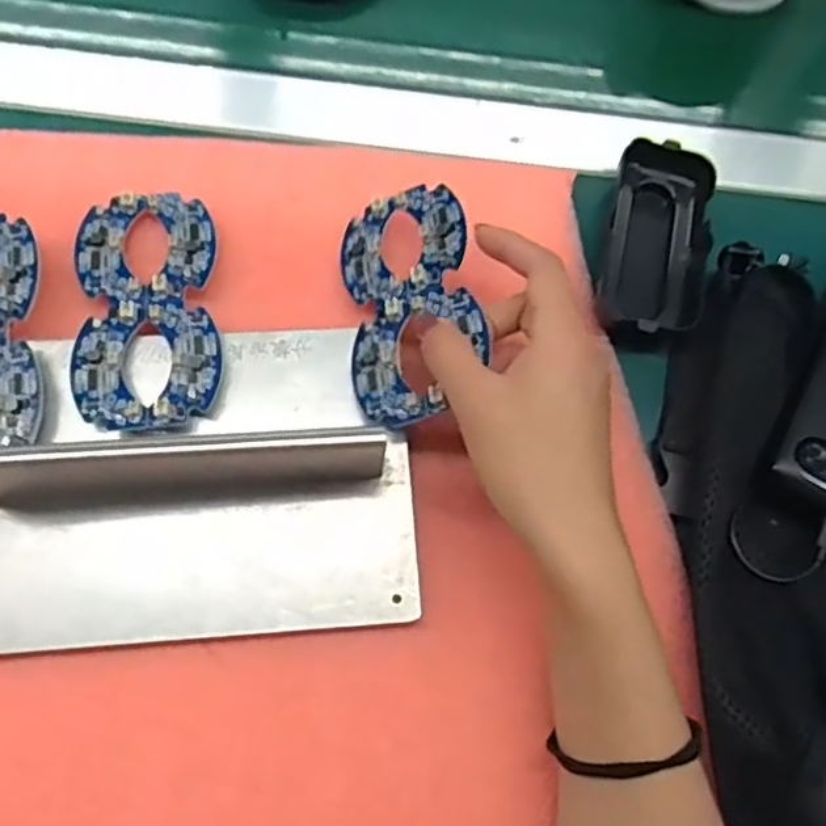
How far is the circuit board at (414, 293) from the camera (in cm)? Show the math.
Opposite edges: (386, 197), (433, 416)
Physical size ≈ 10.6 cm
Size in pixels = √((433 - 386)² + (416 - 197)²) = 224 px
Focal length ≈ 770 px
Distance from the camera = focal length × physical size / size in pixels = 770 × 10.6 / 224 = 36.4 cm
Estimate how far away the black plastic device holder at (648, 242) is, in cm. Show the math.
Opposite edges: (675, 142), (638, 348)
Physical size ≈ 11.1 cm
Size in pixels = √((675 - 638)² + (348 - 142)²) = 209 px
Distance from the camera = focal length × physical size / size in pixels = 770 × 11.1 / 209 = 40.9 cm
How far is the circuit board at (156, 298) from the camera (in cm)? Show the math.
Opposite edges: (146, 195), (145, 432)
Physical size ≈ 11.3 cm
Size in pixels = √((146 - 145)² + (432 - 195)²) = 237 px
Distance from the camera = focal length × physical size / size in pixels = 770 × 11.3 / 237 = 36.7 cm
